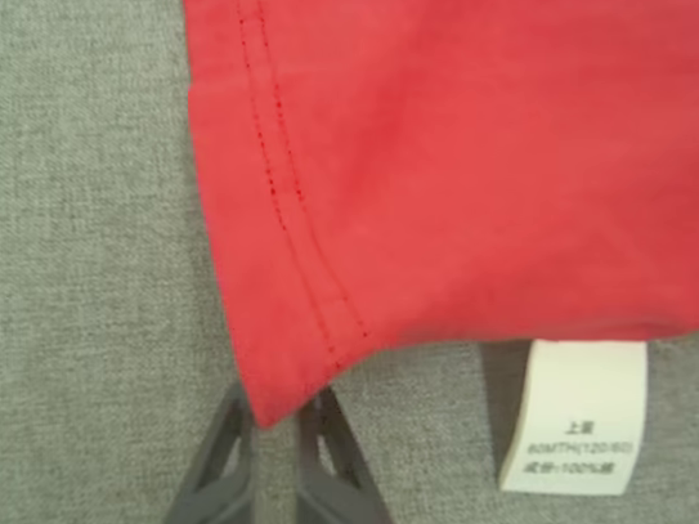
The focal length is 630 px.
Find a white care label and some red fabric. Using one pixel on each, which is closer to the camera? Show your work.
White care label: at (576, 417), depth ≈ 11.0 cm
Red fabric: at (606, 116), depth ≈ 13.3 cm
Compare the depths: 11.0 < 13.3
Closer to the camera: white care label
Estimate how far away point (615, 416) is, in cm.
11.0
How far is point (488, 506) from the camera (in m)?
0.12
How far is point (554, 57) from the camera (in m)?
0.14
